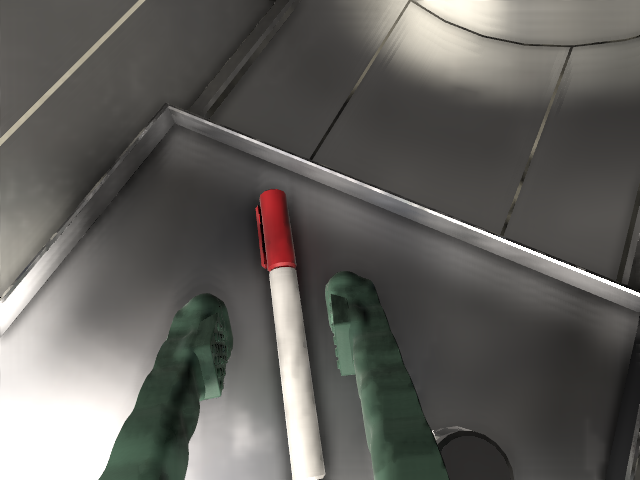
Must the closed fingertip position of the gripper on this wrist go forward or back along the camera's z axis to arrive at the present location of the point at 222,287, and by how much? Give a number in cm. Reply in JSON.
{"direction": "forward", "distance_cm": 4.7}

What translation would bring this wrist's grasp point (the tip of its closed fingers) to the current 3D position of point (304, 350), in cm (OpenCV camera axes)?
(0.9, 1.9, 2.2)

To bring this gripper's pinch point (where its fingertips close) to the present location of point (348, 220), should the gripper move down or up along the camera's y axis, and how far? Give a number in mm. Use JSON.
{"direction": "up", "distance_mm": 39}

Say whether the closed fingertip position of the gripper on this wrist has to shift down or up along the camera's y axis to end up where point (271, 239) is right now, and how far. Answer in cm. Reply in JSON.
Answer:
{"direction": "up", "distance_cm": 2.9}

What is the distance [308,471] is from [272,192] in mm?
127

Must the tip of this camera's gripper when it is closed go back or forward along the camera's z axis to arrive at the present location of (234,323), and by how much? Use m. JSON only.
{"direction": "forward", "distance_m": 0.039}

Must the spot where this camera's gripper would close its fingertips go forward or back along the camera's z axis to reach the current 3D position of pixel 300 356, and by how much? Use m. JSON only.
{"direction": "forward", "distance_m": 0.019}

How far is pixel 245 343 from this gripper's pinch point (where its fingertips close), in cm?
4.4

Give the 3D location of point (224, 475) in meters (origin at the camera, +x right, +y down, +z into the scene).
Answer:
(-0.039, 0.096, 0.182)

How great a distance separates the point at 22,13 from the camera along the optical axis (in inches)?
8.44

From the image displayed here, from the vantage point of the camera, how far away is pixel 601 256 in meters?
0.26

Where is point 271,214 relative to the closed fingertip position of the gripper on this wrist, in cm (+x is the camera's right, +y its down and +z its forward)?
(-0.8, -4.2, 4.9)

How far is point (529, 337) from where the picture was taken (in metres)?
0.20

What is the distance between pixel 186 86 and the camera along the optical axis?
0.955 ft

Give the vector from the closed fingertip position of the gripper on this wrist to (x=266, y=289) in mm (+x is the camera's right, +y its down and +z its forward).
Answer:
(-10, -5, 46)

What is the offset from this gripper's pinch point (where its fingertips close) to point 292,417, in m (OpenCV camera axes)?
(0.005, 0.043, 0.009)

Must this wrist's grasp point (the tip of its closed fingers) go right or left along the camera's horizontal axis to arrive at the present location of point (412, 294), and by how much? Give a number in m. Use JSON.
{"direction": "right", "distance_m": 0.060}

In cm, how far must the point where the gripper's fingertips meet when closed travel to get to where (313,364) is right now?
4.2
